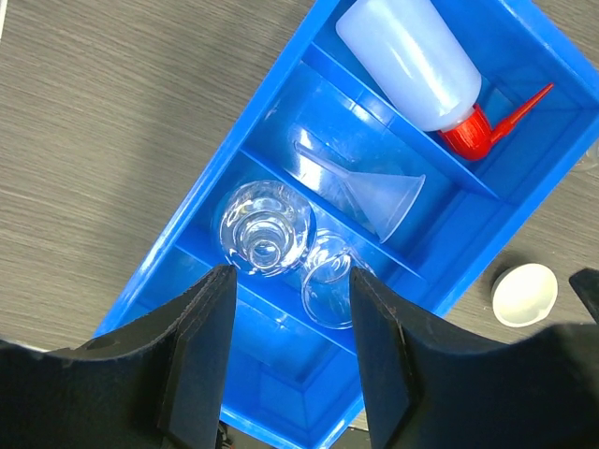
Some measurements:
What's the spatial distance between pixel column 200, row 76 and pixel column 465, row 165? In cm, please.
23.2 centimetres
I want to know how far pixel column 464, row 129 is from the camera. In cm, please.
27.2 centimetres
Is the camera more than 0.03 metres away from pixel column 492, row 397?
yes
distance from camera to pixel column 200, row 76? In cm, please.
28.8 centimetres
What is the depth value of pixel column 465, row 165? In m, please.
0.315 metres
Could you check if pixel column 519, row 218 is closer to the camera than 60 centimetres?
yes
